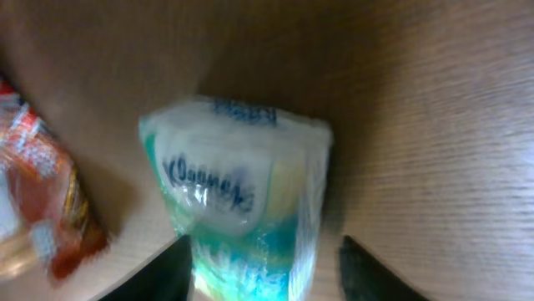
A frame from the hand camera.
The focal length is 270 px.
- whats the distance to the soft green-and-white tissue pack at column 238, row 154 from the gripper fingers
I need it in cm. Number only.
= 4.3
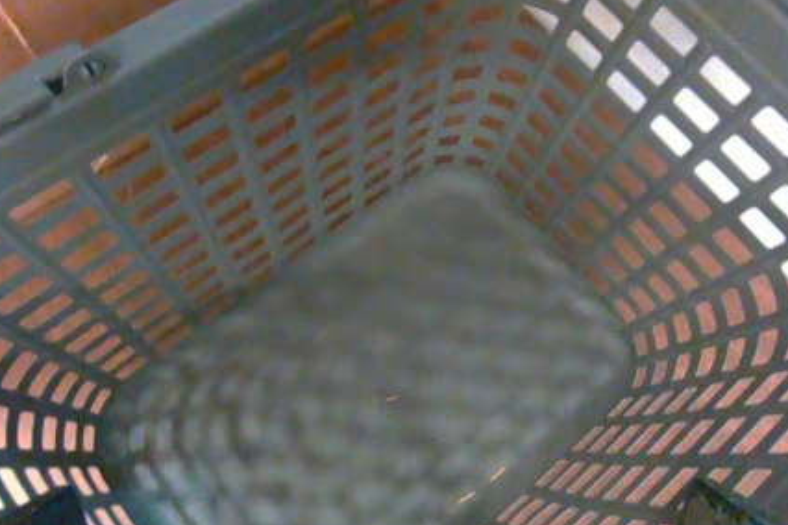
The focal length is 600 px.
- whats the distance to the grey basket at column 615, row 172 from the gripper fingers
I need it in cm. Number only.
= 33.1
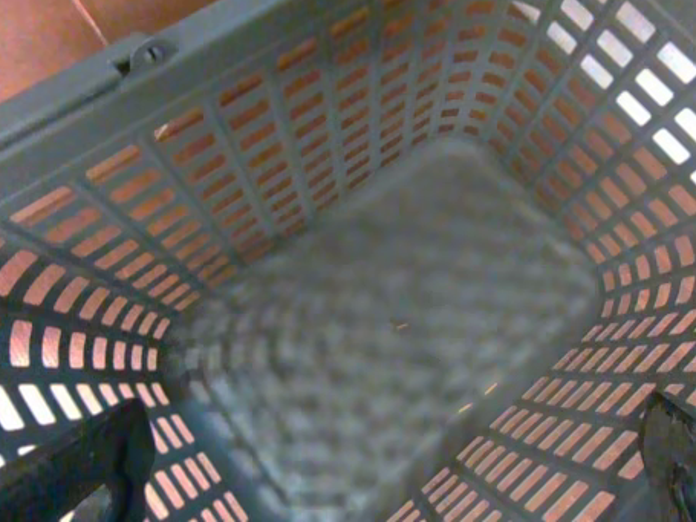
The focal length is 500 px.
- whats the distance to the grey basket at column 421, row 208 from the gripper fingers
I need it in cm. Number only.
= 38.3
